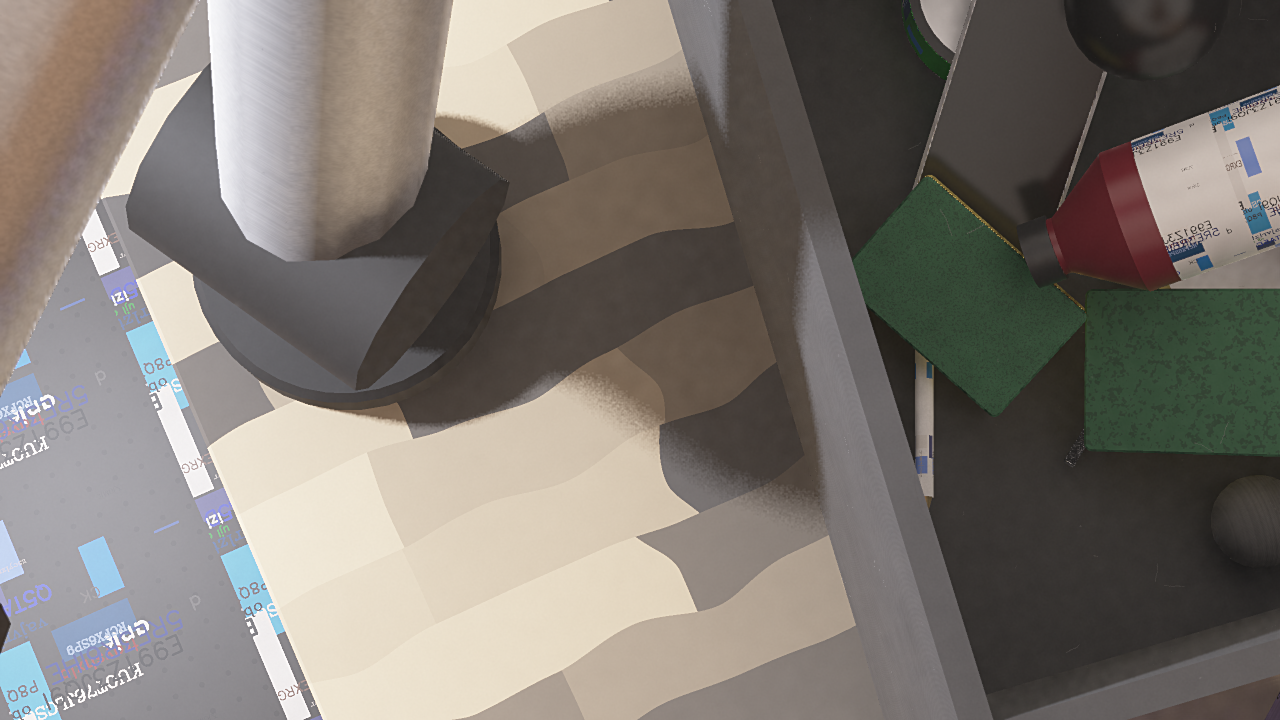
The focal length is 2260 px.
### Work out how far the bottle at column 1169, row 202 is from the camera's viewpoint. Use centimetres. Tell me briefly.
96.0cm or so.

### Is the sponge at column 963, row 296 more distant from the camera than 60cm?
yes

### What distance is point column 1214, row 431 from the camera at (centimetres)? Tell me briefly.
The depth is 101.3cm.

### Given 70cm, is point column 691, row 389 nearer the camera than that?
no

